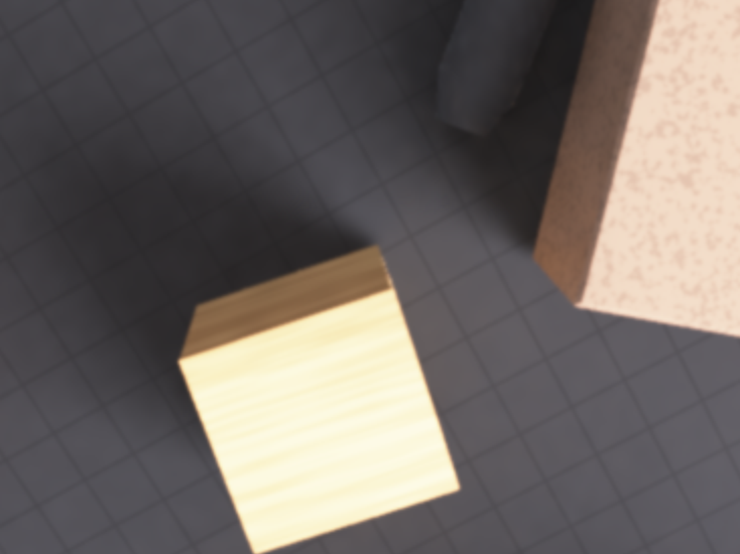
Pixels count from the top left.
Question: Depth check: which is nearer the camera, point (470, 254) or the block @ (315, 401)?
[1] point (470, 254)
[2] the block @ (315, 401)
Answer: 2

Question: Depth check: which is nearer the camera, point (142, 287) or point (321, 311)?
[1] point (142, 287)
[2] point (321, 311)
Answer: 2

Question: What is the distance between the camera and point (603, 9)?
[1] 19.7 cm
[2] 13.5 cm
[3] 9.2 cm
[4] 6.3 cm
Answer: 1

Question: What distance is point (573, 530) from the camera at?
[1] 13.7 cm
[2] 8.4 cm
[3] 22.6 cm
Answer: 3

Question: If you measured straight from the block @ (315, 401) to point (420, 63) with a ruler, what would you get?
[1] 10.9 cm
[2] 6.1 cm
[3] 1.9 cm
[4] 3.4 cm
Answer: 2

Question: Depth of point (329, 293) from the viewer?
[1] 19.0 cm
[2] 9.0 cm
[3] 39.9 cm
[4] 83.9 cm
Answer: 1

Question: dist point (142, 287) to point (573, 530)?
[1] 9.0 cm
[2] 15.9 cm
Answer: 1

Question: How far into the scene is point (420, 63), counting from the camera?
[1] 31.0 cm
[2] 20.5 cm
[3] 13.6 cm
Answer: 2

